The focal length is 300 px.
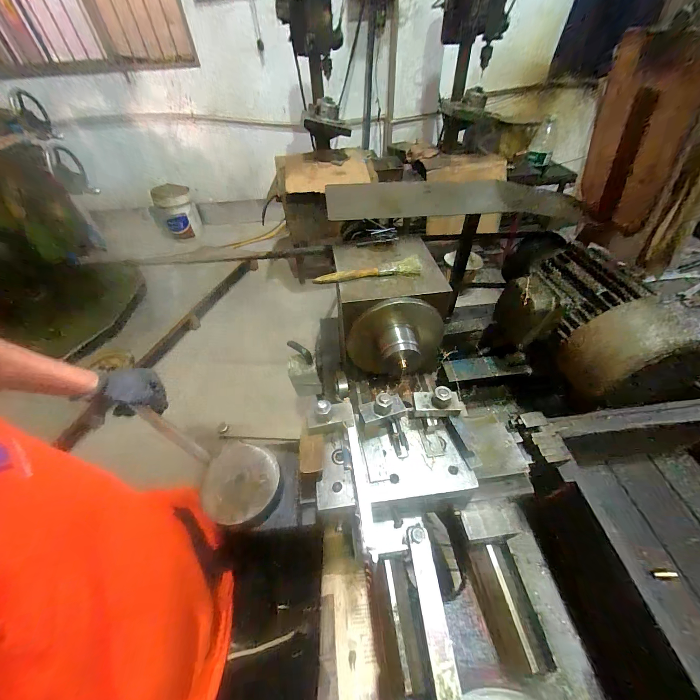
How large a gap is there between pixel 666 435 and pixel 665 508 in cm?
11.5

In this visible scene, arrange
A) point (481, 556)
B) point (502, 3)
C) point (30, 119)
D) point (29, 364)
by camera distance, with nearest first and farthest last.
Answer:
point (481, 556)
point (29, 364)
point (502, 3)
point (30, 119)

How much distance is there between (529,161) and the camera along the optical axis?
222.4cm

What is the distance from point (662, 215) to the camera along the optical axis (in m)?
0.514

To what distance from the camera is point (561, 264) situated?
516mm

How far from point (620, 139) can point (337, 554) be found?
2.914ft

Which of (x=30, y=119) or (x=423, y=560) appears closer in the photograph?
(x=423, y=560)

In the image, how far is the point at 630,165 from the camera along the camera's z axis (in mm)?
553

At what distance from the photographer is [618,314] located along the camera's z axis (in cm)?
42.1

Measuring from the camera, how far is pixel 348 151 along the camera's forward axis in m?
1.917

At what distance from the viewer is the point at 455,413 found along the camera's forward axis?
34.9cm

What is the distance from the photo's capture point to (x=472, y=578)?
1.135 ft

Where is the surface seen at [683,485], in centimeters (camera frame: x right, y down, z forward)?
(52.3, 21.2, 46.4)

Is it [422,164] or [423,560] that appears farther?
[422,164]

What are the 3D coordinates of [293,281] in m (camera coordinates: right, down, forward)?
(-0.467, -0.567, 2.447)

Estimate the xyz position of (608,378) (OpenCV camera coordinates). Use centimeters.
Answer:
(36.3, 4.0, 41.4)

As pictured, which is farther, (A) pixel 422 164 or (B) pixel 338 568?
(A) pixel 422 164

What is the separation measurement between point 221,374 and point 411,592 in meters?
1.646

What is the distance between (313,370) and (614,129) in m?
0.798

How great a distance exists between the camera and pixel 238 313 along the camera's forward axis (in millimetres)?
2056

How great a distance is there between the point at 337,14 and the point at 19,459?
2081mm

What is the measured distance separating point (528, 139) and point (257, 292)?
1884mm

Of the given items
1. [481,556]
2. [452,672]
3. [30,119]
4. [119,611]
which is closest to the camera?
[119,611]
